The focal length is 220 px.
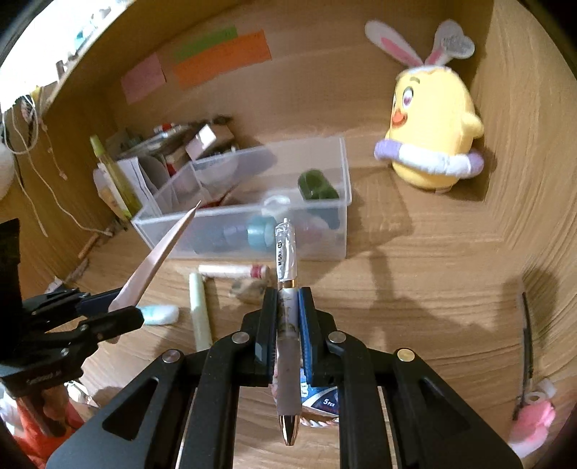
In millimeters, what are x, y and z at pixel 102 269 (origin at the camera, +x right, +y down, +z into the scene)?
(-354, 58, 323)

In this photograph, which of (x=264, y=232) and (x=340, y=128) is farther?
(x=340, y=128)

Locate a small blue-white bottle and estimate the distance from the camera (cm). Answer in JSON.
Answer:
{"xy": [160, 314], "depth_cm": 20.4}

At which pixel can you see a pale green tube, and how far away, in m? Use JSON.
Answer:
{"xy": [199, 310], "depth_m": 0.199}

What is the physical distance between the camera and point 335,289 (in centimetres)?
20.1

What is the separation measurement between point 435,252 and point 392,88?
11.29 inches

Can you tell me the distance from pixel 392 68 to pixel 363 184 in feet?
0.721

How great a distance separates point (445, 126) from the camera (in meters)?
0.180

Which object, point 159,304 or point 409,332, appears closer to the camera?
point 409,332

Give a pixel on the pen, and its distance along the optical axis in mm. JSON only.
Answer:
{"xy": [286, 259], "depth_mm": 138}

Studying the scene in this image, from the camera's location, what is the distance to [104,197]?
37.6 cm

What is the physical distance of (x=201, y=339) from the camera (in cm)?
17.4

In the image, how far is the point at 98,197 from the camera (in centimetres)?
42.1

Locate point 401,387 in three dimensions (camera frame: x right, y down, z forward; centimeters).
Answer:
(3.5, 4.5, 5.0)

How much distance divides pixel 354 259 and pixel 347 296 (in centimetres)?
4.5

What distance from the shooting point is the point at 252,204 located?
0.341 metres

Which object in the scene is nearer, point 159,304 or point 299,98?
point 159,304

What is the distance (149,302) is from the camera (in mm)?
237

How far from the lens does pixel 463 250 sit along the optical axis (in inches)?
7.32

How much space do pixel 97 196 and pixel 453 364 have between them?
28.17 inches
